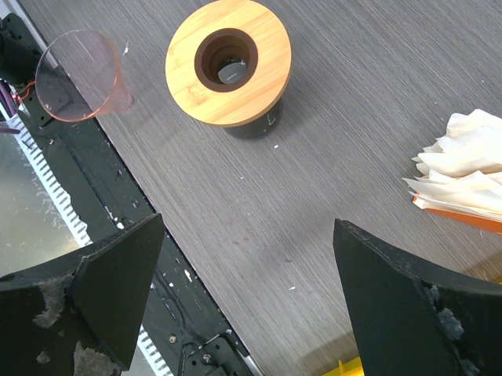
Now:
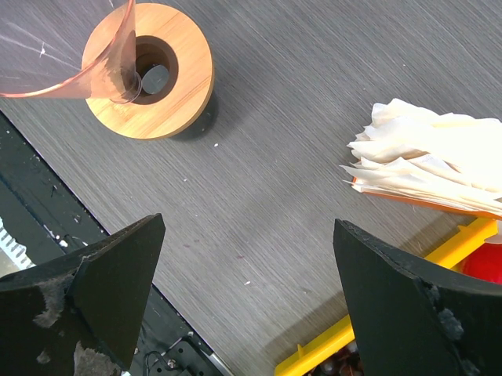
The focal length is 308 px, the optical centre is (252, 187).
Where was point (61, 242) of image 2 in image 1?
[118, 224]
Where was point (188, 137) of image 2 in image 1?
[250, 136]
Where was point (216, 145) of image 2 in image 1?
[276, 146]
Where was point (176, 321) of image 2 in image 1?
[215, 317]
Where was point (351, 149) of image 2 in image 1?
[417, 162]
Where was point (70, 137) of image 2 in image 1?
[140, 127]
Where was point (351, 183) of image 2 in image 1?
[413, 198]
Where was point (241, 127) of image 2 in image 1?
[302, 131]
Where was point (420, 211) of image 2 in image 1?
[488, 237]
